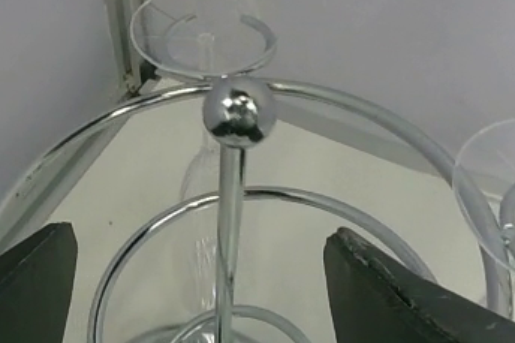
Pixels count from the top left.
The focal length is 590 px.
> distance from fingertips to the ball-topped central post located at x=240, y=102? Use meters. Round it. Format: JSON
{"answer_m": 0.05}
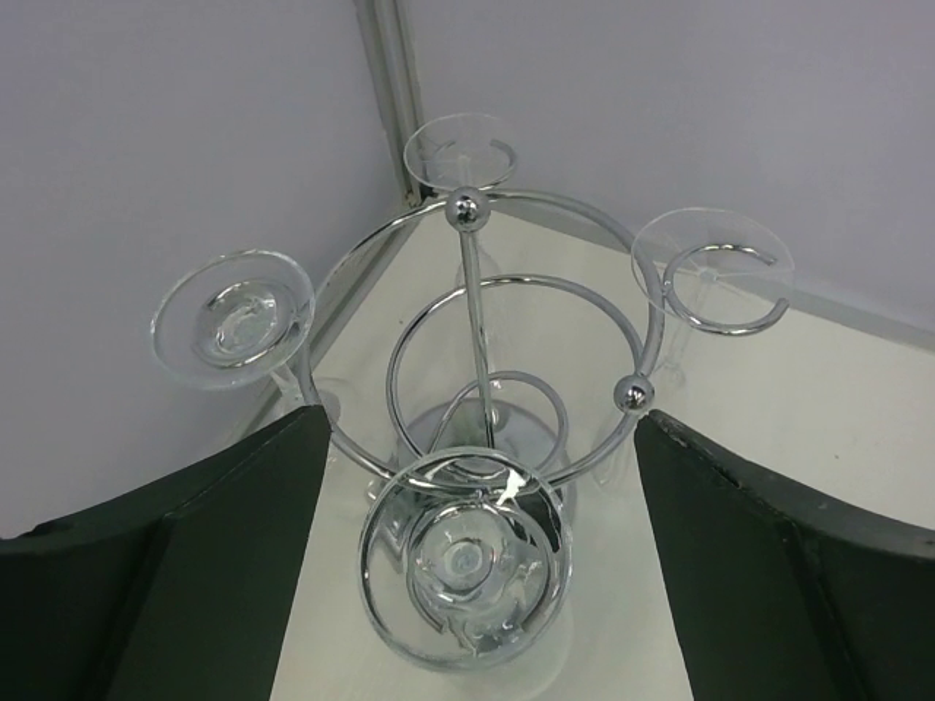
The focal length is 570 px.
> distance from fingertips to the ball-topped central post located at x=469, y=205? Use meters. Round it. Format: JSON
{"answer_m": 0.07}
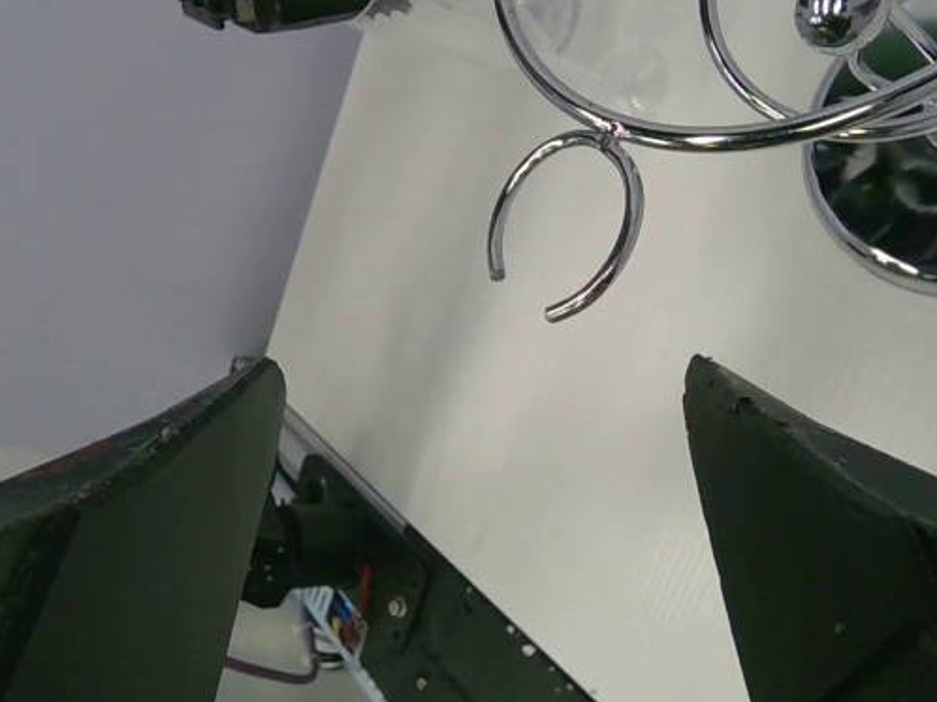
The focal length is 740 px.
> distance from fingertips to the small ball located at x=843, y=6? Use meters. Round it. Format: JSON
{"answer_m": 0.09}
